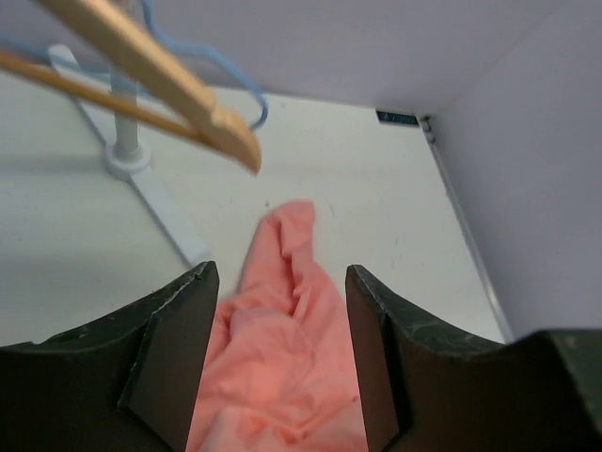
**the camera and the spot at (354,141) less than 0.52 m apart? Yes or no?**
no

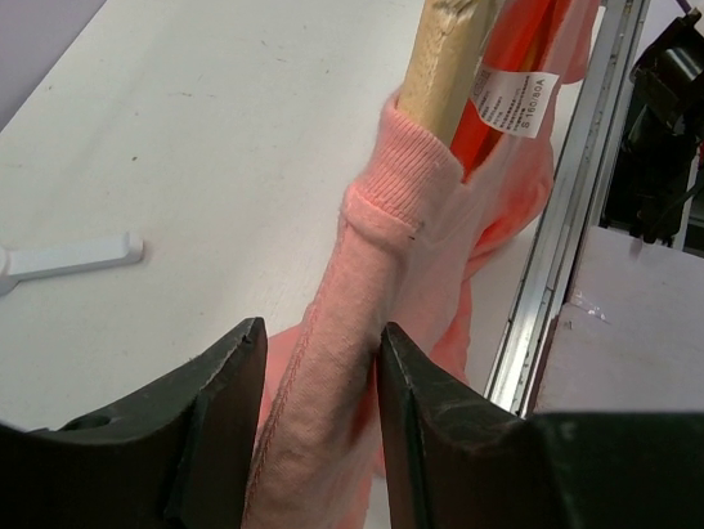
**the camera and the spot at (623,290) less than 0.21 m apart? Yes or no?**
no

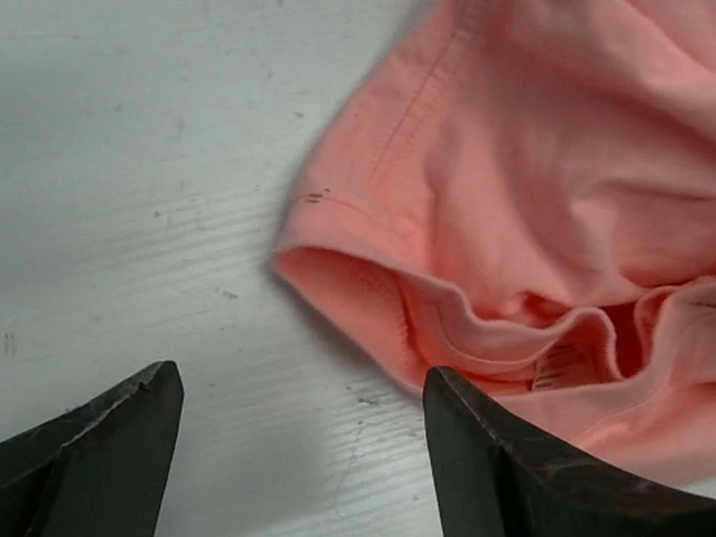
**the camera and the spot at (568,435) less than 0.3 m apart? Yes or no?**
yes

